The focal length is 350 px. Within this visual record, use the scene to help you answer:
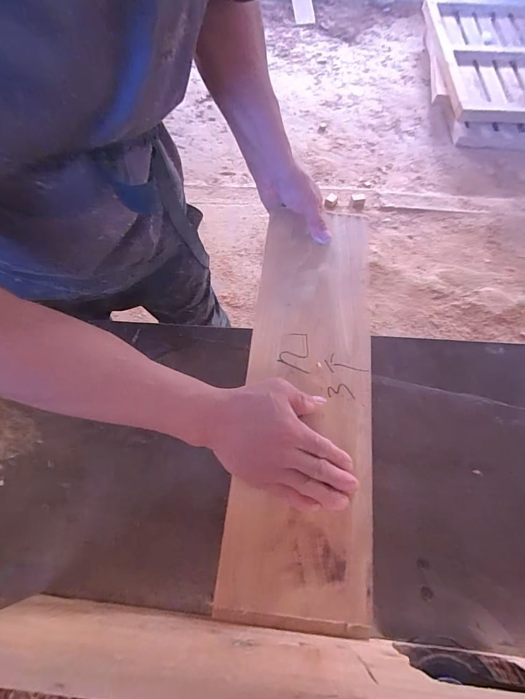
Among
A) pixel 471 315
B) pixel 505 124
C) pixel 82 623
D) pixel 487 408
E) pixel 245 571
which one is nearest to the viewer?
pixel 82 623

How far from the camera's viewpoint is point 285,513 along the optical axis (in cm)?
36.1

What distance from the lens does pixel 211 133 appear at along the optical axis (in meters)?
1.765

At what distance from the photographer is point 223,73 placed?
428mm

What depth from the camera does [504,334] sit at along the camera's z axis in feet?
4.644

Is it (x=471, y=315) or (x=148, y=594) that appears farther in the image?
(x=471, y=315)

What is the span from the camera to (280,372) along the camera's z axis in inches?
16.86

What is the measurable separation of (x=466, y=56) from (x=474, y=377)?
2.418m

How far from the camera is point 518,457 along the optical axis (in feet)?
1.369

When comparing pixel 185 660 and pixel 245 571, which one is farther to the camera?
pixel 245 571

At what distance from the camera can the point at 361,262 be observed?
1.644 ft

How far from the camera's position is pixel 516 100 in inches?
79.12

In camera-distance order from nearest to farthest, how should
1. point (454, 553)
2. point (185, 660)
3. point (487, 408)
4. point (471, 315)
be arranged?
point (185, 660) < point (454, 553) < point (487, 408) < point (471, 315)

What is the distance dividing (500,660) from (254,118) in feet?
2.143

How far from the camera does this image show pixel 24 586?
0.347 meters

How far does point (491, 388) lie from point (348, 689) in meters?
0.363

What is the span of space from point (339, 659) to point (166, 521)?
201 millimetres

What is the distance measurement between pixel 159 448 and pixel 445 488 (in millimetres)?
337

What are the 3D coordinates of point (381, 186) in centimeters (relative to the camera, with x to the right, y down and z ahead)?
(59.9, -82.0, 173.4)

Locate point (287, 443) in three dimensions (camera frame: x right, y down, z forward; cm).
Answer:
(2.5, 9.4, 34.2)

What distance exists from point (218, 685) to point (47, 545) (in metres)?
0.233

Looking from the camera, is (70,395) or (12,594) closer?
(70,395)

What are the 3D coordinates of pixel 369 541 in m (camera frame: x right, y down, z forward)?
(0.111, 0.199, 0.357)
